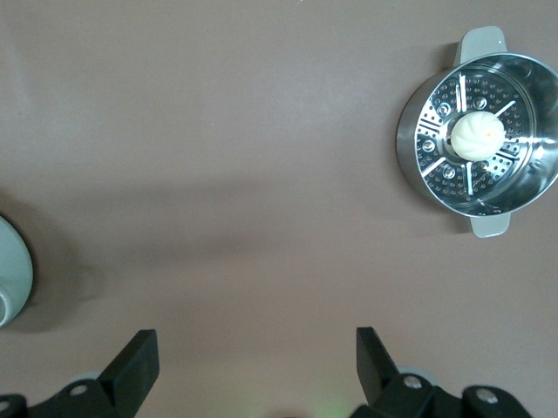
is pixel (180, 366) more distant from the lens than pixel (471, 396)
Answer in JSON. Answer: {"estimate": true}
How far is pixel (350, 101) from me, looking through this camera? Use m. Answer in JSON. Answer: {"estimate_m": 0.551}
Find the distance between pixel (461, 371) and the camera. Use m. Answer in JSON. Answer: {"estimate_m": 0.660}
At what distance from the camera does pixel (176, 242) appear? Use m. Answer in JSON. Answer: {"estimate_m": 0.593}
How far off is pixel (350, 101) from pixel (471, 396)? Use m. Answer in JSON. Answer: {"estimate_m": 0.514}
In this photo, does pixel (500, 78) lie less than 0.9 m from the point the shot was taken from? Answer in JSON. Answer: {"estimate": true}
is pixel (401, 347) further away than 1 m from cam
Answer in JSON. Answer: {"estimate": false}
